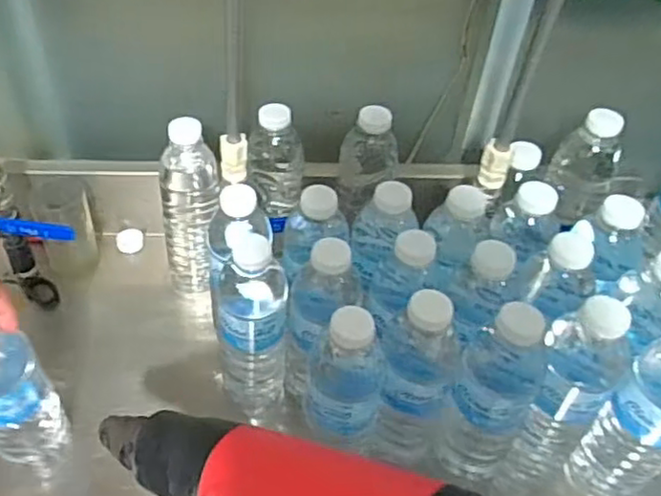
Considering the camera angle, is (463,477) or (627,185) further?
(627,185)

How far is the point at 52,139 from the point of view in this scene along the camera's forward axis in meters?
0.798

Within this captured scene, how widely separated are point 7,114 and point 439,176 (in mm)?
525

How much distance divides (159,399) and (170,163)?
234 millimetres

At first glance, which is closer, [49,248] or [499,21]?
[499,21]

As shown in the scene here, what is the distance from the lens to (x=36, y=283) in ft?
2.389

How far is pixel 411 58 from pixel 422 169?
0.971ft

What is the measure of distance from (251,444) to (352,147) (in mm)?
356

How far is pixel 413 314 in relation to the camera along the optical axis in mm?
499

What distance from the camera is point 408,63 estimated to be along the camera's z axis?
0.984 meters

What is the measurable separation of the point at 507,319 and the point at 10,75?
24.00 inches

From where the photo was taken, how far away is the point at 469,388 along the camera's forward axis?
0.533 metres

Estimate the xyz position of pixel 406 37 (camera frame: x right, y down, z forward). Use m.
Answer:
(0.109, -0.309, 0.966)

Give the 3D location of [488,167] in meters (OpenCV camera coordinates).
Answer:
(0.146, -0.077, 0.640)

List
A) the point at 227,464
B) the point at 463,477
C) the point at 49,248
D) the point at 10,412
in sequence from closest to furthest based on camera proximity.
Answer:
1. the point at 227,464
2. the point at 10,412
3. the point at 463,477
4. the point at 49,248

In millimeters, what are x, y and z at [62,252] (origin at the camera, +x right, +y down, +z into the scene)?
(-310, 6, 728)

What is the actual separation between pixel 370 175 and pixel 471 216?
134 mm

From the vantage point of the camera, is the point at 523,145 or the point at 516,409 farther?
the point at 523,145

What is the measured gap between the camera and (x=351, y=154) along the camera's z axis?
2.192ft

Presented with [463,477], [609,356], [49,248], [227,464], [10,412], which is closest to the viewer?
[227,464]

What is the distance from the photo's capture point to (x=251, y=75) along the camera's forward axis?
2.627ft

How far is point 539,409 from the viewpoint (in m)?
0.572

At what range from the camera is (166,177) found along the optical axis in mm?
637
